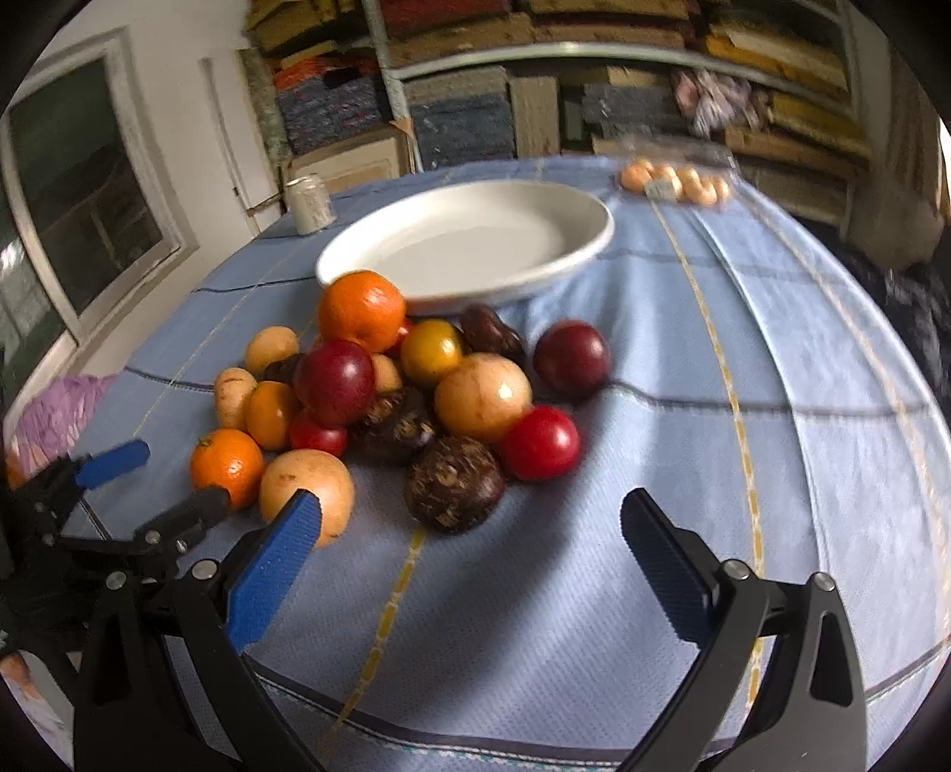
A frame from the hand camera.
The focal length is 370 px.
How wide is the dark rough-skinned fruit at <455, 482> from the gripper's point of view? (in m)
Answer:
0.037 m
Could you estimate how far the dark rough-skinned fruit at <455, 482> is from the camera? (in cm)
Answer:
14.0 cm
